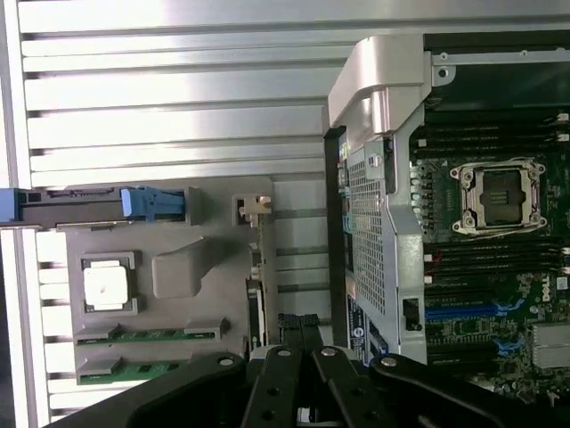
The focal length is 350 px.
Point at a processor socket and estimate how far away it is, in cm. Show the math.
Location: (500, 191)
Edge pixels: (462, 198), (539, 194)
Apparent size = sqrt((539 - 462)^2 + (198 - 194)^2) = 77 px
Real size: about 8.2 cm
Depth = focal length * real size / apparent size = 350 * 8.2 / 77 = 37.3 cm
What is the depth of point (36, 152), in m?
0.370
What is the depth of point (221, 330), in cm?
35.4
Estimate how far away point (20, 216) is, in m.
0.216
